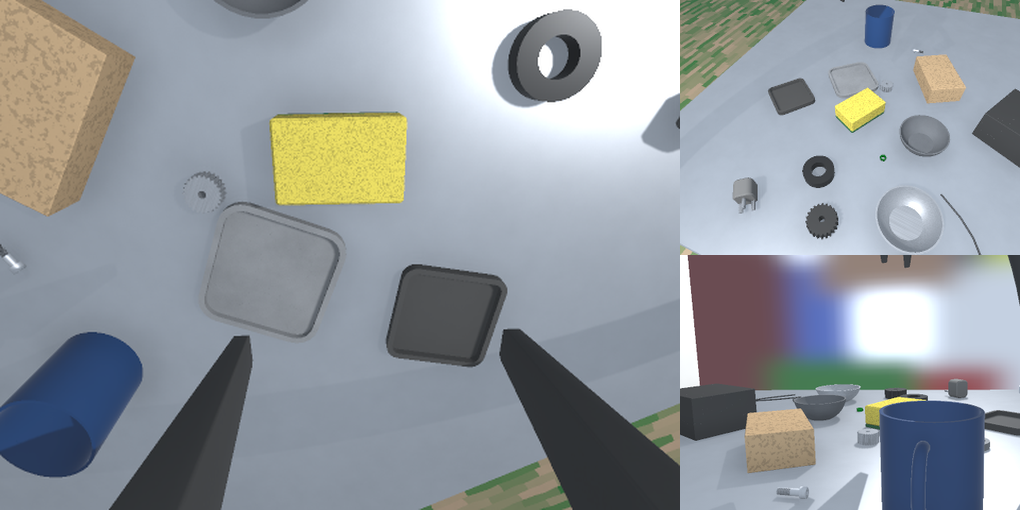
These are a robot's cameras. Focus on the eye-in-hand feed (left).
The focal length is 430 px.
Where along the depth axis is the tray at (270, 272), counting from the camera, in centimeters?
42.0

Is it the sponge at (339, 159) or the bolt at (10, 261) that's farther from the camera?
bolt

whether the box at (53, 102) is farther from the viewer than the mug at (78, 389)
No.

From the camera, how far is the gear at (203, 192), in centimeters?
38.9

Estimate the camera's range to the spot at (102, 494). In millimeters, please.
544

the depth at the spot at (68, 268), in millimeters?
420

